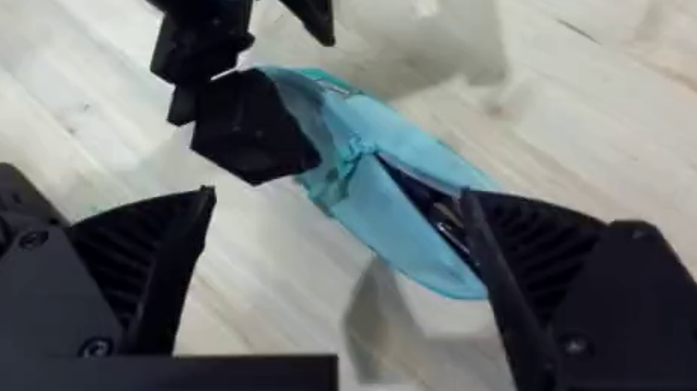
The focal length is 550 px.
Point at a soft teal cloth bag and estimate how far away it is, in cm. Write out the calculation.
Position in the image: (360, 133)
Endpoints: (344, 223), (416, 127)
Apparent size = √((416 - 344)² + (223 - 127)²) = 120 px
Actual size ≈ 8.0 cm
Distance = focal length · actual size / apparent size = 550 · 8.0 / 120 = 36.7 cm
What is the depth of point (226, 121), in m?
0.282
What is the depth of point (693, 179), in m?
0.369
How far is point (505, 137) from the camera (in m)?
0.410
